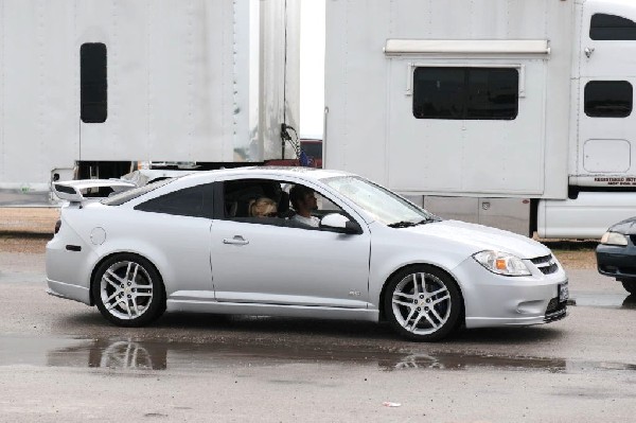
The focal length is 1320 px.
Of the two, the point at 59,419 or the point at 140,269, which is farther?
the point at 140,269

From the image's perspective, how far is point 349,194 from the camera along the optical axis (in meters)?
10.6

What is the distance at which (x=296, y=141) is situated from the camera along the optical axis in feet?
67.7

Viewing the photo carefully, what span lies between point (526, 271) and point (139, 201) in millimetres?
3236

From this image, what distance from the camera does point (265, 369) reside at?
8.79m

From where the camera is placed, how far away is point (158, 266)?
1056 centimetres

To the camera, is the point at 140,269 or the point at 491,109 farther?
the point at 491,109

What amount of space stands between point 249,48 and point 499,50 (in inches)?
134

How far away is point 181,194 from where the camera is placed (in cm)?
1079

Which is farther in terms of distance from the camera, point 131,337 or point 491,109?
point 491,109

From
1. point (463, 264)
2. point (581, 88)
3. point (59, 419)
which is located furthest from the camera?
point (581, 88)

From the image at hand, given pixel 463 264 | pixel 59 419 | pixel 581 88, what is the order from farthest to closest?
pixel 581 88
pixel 463 264
pixel 59 419

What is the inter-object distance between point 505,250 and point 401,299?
0.87m

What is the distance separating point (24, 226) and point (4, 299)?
10829 mm

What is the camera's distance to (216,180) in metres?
10.8

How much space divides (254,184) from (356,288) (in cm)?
132

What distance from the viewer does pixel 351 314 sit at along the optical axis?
33.3 feet

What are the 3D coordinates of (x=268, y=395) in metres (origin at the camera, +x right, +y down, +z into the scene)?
(-0.29, 1.10, 7.86)

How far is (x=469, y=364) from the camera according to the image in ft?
29.7

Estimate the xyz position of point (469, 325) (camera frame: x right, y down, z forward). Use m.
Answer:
(1.13, 0.86, 9.88)

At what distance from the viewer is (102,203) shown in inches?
438

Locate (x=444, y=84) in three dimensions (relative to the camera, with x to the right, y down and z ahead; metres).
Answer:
(1.74, -1.74, 18.03)

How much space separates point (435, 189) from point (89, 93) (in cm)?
505
